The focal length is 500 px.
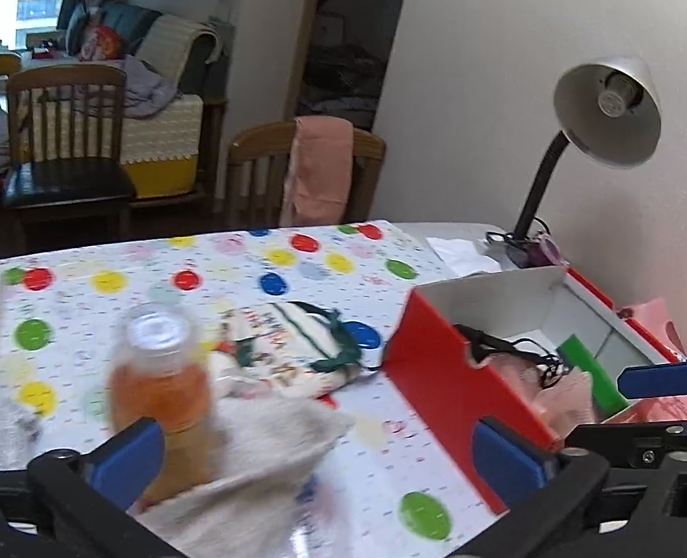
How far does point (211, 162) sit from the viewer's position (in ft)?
6.703

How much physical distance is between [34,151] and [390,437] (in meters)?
1.672

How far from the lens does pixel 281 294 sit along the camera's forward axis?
0.594 meters

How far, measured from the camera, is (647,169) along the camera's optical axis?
72.3 cm

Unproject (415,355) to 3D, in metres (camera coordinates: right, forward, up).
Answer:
(0.069, 0.467, -0.072)

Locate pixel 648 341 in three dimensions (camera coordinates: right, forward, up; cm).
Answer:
(35.7, 50.1, -6.8)

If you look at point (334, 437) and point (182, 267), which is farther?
point (182, 267)

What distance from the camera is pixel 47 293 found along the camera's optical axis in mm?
496

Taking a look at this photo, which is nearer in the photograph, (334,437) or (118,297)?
(334,437)

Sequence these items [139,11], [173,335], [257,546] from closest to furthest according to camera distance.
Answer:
[173,335]
[257,546]
[139,11]

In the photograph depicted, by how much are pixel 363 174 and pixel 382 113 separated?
0.171 meters

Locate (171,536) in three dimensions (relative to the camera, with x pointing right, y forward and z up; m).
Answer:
(-0.104, 0.261, -0.156)

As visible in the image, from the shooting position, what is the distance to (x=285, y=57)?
203.8 cm

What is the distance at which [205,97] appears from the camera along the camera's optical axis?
1947mm

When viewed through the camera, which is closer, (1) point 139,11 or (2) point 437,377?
(2) point 437,377

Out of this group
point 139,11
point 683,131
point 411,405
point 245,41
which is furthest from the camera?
point 139,11

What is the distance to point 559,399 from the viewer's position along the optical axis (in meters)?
0.422

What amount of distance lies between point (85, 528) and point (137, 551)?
0.036 feet

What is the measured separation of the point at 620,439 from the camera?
0.538 ft

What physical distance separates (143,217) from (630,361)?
1.914 metres

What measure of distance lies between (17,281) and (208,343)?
255mm

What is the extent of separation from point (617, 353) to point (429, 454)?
28.7 cm

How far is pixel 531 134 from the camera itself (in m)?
0.909
